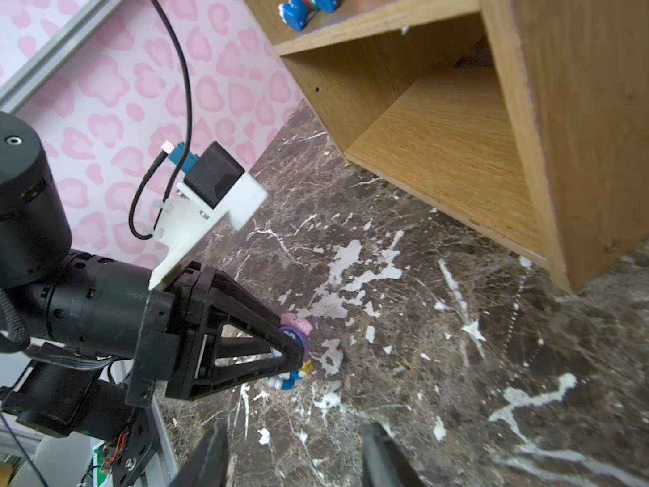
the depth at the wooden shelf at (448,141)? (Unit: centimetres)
29.6 centimetres
